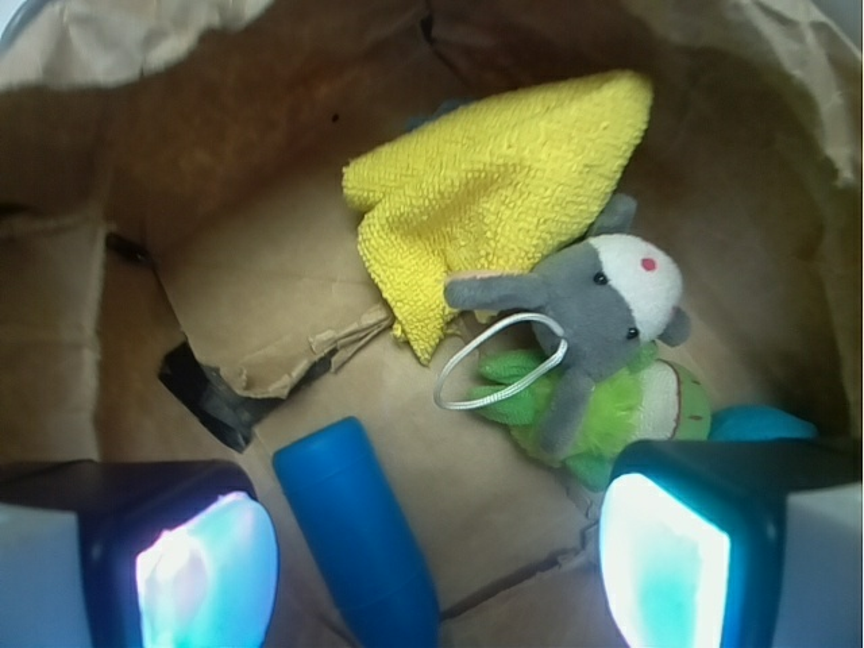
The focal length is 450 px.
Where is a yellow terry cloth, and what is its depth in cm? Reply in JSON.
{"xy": [513, 188], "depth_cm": 11.6}
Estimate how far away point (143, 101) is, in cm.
13.8
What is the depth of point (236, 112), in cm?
16.7
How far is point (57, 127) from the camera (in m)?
0.110
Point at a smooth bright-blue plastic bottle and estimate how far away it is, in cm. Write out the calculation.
Position in the image: (358, 540)
Endpoints: (317, 566), (408, 524)
Span in pixels = √((408 - 317)² + (566 - 524)²) = 100 px
Actual span ≈ 3.2 cm
Distance from the camera = focal length · actual span / span in pixels = 450 · 3.2 / 100 = 14.4 cm
